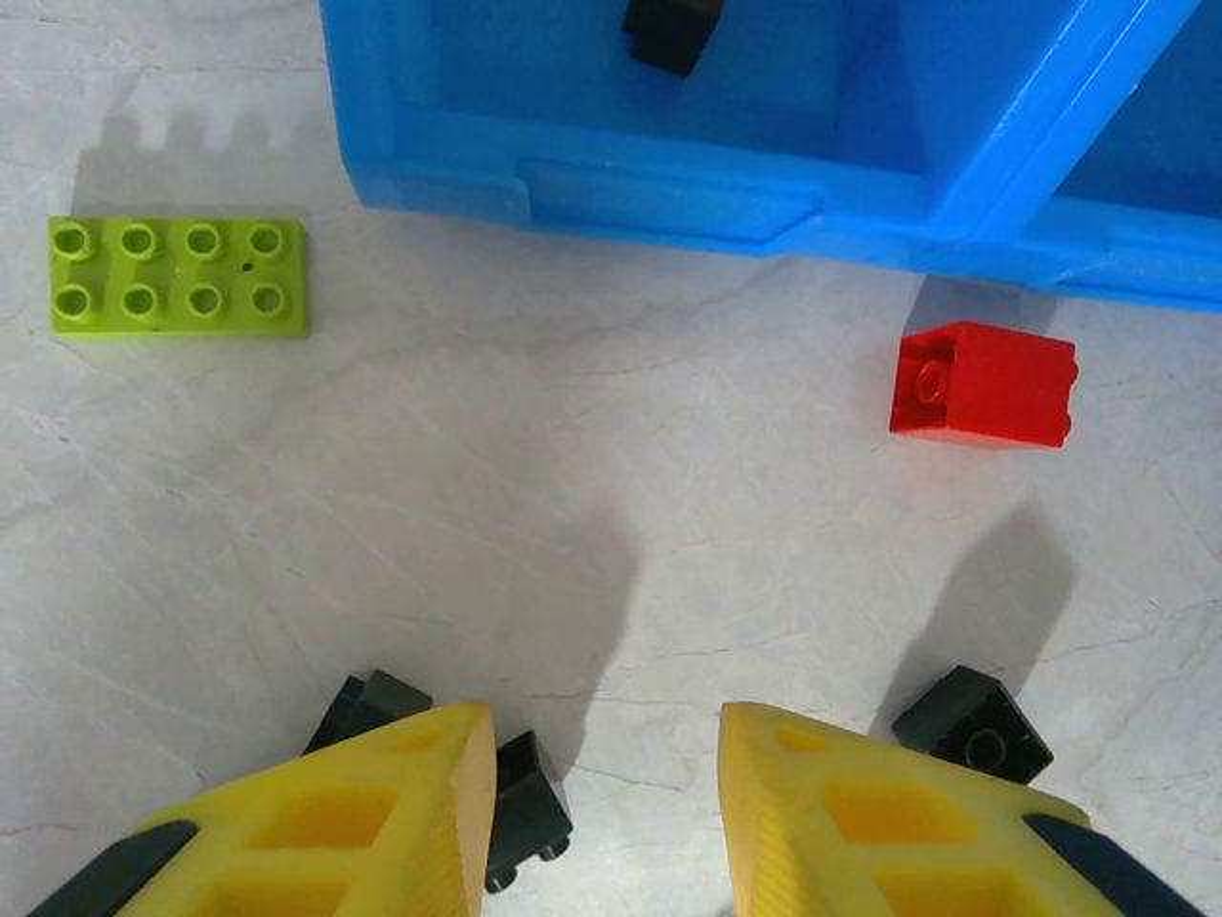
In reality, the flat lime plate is 1.3 inches wide.
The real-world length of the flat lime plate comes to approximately 2.5 inches.
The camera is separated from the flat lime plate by 7.9 inches.
